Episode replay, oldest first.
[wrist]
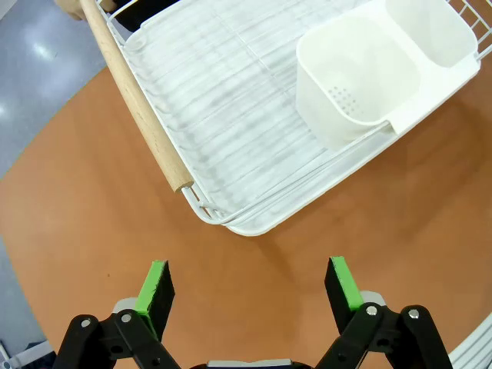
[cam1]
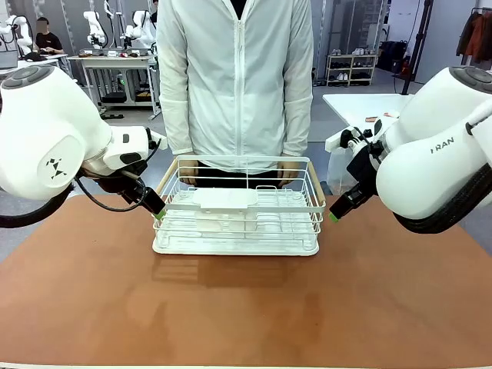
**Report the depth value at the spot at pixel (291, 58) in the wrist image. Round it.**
~31 centimetres

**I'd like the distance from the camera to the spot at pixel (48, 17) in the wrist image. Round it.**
~123 centimetres

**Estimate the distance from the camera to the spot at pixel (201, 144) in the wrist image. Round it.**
~30 centimetres

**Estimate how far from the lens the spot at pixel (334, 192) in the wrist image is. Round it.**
~28 centimetres

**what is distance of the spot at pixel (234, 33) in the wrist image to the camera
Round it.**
~32 centimetres

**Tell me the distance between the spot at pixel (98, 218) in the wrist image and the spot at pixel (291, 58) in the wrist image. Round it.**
~31 centimetres

